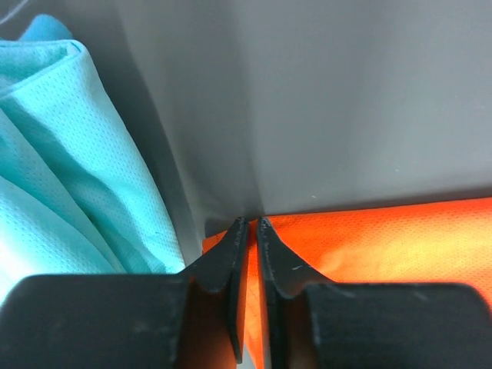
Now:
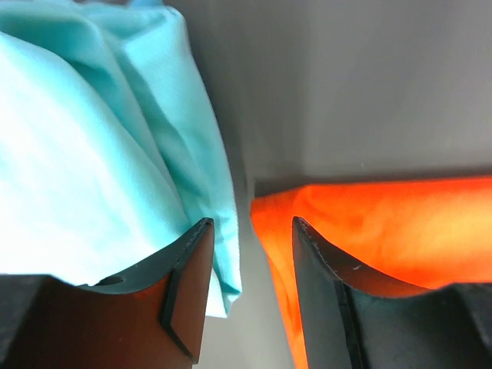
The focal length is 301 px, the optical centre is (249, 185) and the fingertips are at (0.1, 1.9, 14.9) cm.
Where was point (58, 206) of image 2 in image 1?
out of view
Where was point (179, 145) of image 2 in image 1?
[103, 194]
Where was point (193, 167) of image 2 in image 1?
[123, 215]
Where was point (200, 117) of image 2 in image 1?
[124, 162]
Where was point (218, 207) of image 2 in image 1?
[160, 254]
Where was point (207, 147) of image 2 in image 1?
[139, 194]
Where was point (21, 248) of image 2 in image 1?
out of view
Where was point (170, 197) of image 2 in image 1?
[95, 256]
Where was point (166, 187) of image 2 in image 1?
[88, 245]
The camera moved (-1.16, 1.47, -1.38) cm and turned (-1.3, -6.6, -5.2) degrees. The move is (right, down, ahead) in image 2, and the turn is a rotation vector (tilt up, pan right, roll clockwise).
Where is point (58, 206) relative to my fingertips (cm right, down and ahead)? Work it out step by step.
In image 1: out of view, so can't triangulate
Depth ≈ 14.0 cm
Right of the camera = (x - centre x) · depth / focal length = (58 - 249) · 14.0 / 301 = -8.9 cm
Down from the camera = (y - centre y) · depth / focal length = (206 - 185) · 14.0 / 301 = 1.0 cm
From the fingertips = (right, down, depth) - fingertips = (-8.9, 1.0, 14.0) - (0.1, 1.9, 14.9) = (-9.0, -0.9, -0.9) cm
Would the fingertips close on that exact spot? no
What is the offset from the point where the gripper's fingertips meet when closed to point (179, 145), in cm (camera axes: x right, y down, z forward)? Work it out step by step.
In image 1: (103, 194)
Lens distortion: small
Corrected for the turn = (103, 194) rotated by (1.3, 6.6, 5.2) degrees = (144, 176)
Parallax in x = 144 - 179 = -35 px
Pixels from centre = 144 - 249 = -105 px
Depth = (focal length · move right - pixels from centre · move ahead) / parallax = (301 · (-1.16) - (-105) · (-1.38)) / (-35) = (-349.16 - 144.9) / (-35) = -494.06 / (-35) = 14.1 cm
Right of the camera = (x - centre x) · depth / focal length = (179 - 249) · 14.1 / 301 = -3.3 cm
Down from the camera = (y - centre y) · depth / focal length = (145 - 185) · 14.1 / 301 = -1.9 cm
From the fingertips = (right, down, depth) - fingertips = (-3.3, -1.9, 14.1) - (0.1, 1.9, 14.9) = (-3.4, -3.8, -0.8) cm
Would the fingertips close on that exact spot? no
